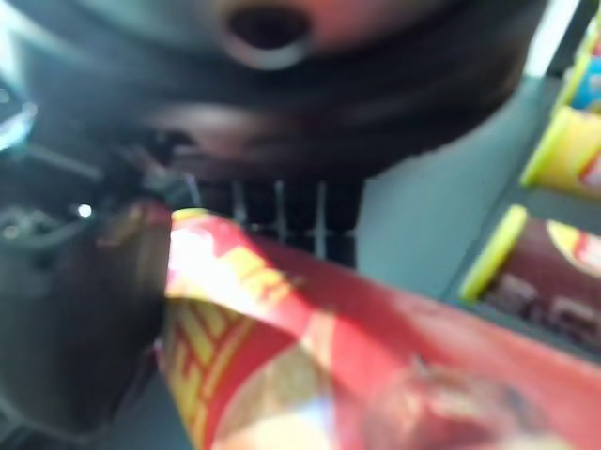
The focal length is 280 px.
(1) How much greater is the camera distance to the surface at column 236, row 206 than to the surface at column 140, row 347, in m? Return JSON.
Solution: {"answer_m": 0.031}
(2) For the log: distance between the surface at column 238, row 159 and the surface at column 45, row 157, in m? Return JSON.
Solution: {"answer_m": 0.034}
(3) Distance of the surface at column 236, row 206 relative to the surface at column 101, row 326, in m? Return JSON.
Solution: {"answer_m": 0.058}
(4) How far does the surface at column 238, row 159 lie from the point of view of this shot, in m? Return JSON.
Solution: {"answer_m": 0.063}
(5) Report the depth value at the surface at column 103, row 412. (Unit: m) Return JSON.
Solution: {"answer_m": 0.070}
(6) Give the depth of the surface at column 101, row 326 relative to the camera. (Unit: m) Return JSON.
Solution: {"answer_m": 0.061}
